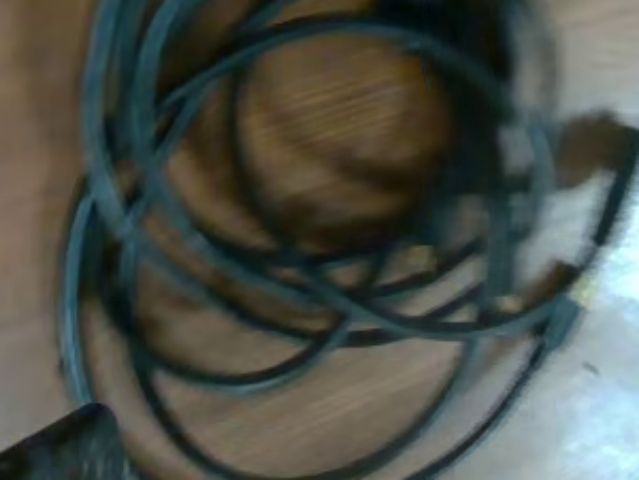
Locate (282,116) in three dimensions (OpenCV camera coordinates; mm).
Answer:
(-11, -40, 226)

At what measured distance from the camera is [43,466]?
0.081 meters

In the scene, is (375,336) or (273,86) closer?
(273,86)

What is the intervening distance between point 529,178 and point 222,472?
5.74 inches

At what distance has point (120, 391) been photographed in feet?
0.773

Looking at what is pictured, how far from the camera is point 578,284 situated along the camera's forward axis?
0.253 m

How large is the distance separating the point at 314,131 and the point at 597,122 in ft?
0.349

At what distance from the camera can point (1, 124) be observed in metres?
0.214

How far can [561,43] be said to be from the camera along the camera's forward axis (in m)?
0.237

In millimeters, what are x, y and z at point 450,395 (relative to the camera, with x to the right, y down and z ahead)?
(49, 58, 256)

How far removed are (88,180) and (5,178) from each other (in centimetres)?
2.4

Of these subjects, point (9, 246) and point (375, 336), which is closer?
point (9, 246)

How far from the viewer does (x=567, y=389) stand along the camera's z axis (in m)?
0.265

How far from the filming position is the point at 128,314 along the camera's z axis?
0.228 metres

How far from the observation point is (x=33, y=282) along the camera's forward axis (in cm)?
22.4

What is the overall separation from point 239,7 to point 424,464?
6.85 inches

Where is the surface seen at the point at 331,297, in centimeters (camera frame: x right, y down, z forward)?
(0.5, 1.8, 22.2)

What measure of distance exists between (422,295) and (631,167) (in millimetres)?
91

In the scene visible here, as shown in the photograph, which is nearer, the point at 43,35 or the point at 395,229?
the point at 43,35

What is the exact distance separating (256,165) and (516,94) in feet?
0.306

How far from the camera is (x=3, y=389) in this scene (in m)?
0.229
